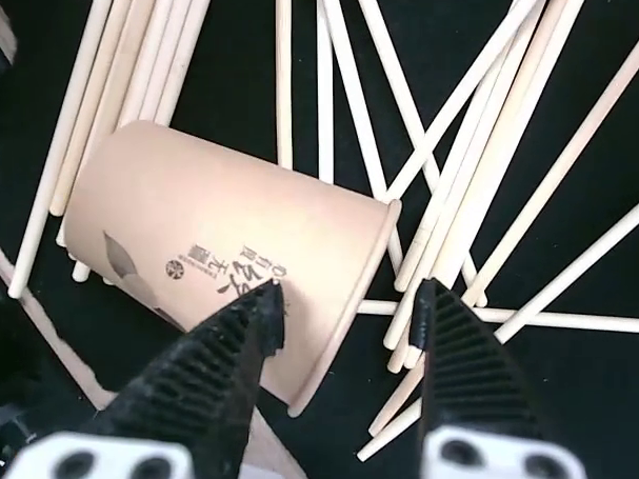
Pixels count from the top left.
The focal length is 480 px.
i need the depth for the spot at pixel <47, 28>
Use mm. Number only.
168
how far away is the spot at pixel <361, 243> from the camera in this shot
Use mm. Number only.
136
Looking at this photo, what's the depth of the spot at pixel <425, 41>? Use mm. Number only.
178
Which is closer to where the photo was taken from, the spot at pixel <58, 63> or the spot at pixel <341, 291>?
spot at pixel <341, 291>
Now find how far the spot at pixel <341, 291> is from the spot at pixel <361, 243>. Use mm. Number only.
15
Roughly how far is the spot at pixel <285, 452> from the spot at pixel <47, 28> in the actual scene? Use mm. Number only.
192
Camera-to-spot at pixel <344, 340> range? Use mm. Number only.
202
The spot at pixel <285, 452> is less than 110 mm from camera, true? (yes/no)
No.
